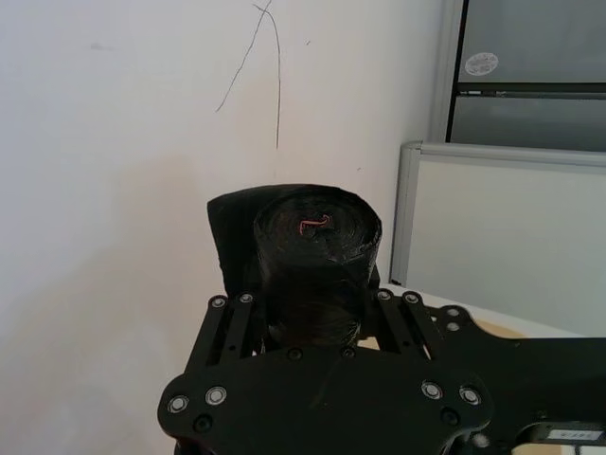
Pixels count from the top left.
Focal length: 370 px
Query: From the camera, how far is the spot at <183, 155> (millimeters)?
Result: Somewhere near 253 millimeters.
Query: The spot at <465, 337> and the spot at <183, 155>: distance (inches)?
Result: Best guess: 8 inches.
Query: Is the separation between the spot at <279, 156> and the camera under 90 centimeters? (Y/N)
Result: Y
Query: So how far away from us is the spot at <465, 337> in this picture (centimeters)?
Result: Looks like 18 centimeters.
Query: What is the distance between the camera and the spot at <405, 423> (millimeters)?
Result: That's 93 millimeters.
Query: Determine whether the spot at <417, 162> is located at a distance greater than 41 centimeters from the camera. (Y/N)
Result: Y
